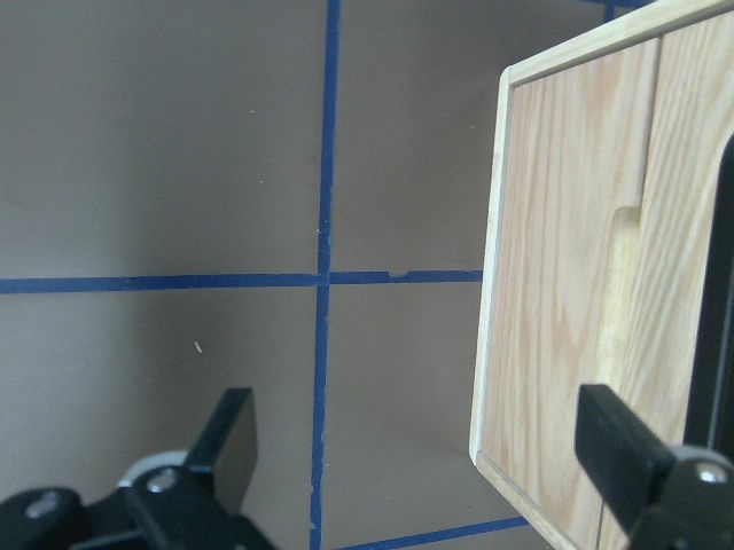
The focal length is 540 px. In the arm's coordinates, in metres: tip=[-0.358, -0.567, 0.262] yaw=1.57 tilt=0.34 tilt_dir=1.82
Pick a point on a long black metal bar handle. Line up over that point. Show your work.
Long black metal bar handle: pixel (709, 418)
Spot straight below the gripper: (289, 286)
Error right in the image: about 0.129 m
Error up in the image: about -0.027 m
Image right, in the arm's axes = (cos(yaw), sin(yaw)) = (cos(1.57), sin(1.57)) = (0.001, 1.000)
Image up, in the arm's axes = (-sin(yaw), cos(yaw)) = (-1.000, 0.001)
Move = error right * image right + error up * image up = 0.129 * (0.001, 1.000) + (-0.027) * (-1.000, 0.001) = (0.027, 0.129) m
Goal = tip + move = (-0.358, -0.567) + (0.027, 0.129) = (-0.331, -0.438) m
Length of the move = sqrt(0.027^2 + 0.129^2) = 0.132 m
Lined up before the move (within 0.02 m)? 0.132 >= 0.02, so no
